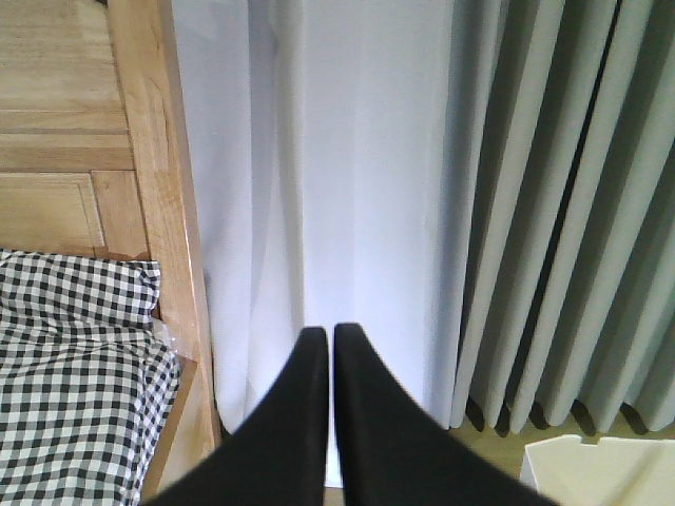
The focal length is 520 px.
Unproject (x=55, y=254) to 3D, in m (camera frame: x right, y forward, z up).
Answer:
(-0.414, 0.801, -0.038)

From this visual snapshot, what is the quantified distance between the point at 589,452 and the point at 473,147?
0.495 metres

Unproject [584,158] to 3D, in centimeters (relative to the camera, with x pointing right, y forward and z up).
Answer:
(45.0, 92.5, 12.5)

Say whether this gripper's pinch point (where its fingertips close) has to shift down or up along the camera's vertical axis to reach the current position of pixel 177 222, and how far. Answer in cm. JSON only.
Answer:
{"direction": "up", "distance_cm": 4.0}

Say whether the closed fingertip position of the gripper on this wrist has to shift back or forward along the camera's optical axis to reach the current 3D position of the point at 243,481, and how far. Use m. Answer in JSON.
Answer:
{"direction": "back", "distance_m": 0.058}

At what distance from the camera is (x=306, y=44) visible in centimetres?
74.4

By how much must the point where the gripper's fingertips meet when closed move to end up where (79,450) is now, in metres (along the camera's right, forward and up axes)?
(-0.276, 0.466, -0.216)

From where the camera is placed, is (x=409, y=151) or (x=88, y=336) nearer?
(x=88, y=336)

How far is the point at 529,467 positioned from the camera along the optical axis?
65.7cm

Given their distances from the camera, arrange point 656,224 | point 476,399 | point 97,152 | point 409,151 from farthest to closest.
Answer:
1. point 476,399
2. point 656,224
3. point 409,151
4. point 97,152

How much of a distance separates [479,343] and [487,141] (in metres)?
0.437

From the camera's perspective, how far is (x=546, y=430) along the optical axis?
4.216 ft

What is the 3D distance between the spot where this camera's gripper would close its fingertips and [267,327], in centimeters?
84.6

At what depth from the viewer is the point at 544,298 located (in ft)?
3.482

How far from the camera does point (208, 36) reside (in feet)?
2.620

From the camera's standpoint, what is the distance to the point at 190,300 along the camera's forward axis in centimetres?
83.7

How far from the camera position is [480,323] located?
109.4 cm

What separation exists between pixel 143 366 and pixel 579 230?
2.603ft

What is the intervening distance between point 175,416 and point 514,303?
69.7 centimetres

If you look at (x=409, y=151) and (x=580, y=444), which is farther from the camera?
(x=409, y=151)

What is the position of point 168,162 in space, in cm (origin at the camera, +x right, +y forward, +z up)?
(-22.2, 73.2, 9.3)

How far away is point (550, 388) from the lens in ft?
4.037

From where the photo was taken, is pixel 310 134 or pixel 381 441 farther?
pixel 310 134

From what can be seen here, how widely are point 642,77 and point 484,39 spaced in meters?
0.315

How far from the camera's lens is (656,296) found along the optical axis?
1.068 metres

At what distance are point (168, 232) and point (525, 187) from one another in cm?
66.7

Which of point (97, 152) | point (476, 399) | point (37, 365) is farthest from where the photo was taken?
point (476, 399)
